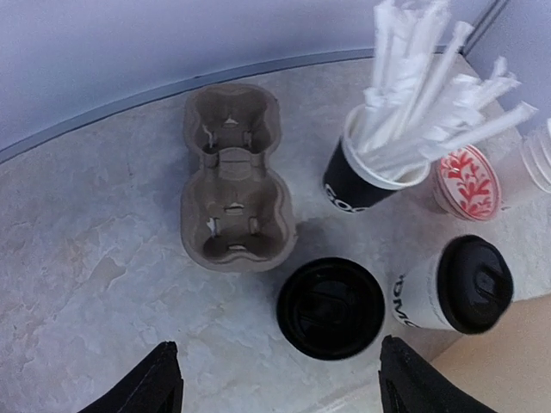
1. Would sliding the cardboard carrier near (232, 181) a little rightward in the image bring it nearer to the round black lid near (329, 307)?
Yes
2. Suppose a tracker confused the two and placed the cardboard carrier near (232, 181) at the round black lid near (329, 307)'s location. In the image, is its error toward the right or left?
Right
